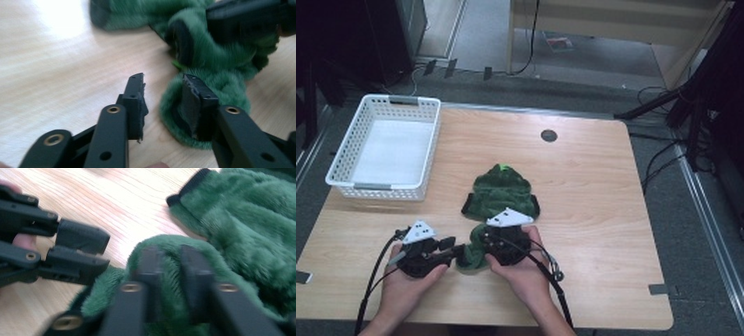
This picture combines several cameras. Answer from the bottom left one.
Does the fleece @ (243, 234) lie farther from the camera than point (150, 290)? Yes.
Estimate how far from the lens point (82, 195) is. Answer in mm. 224 millimetres from the camera.
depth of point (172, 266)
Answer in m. I'd estimate 0.097 metres.
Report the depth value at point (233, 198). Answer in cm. Somewhere near 15.0 centimetres.
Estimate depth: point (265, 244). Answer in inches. 4.1 inches or so.
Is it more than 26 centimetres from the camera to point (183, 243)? No.
